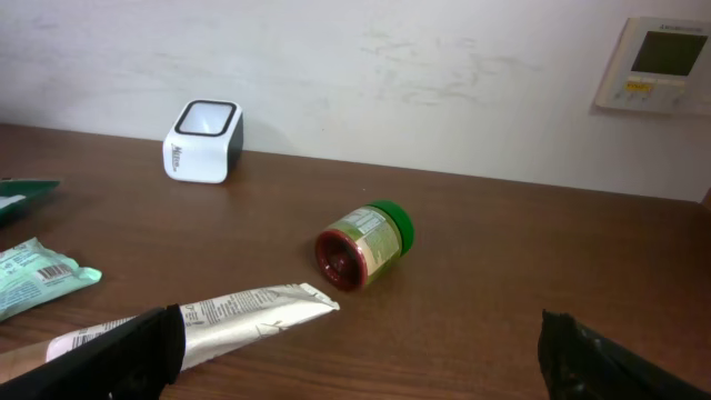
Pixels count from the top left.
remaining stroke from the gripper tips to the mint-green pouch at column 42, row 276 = 17.3cm
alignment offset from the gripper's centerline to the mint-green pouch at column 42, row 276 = 26.2cm to the left, 11.3cm down
